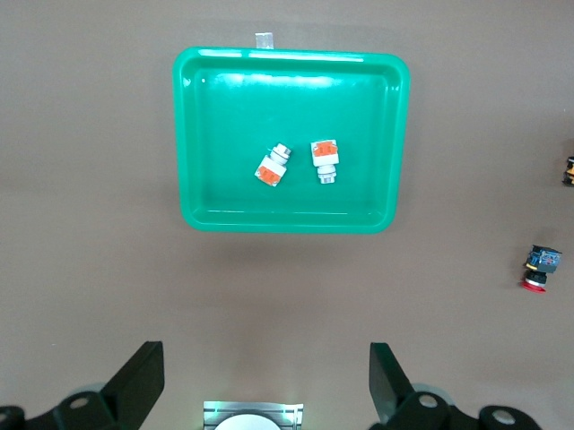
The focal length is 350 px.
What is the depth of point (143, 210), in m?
0.56
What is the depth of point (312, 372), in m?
0.66
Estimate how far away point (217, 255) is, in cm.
58.3
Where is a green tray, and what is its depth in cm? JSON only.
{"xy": [206, 134], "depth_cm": 52.7}
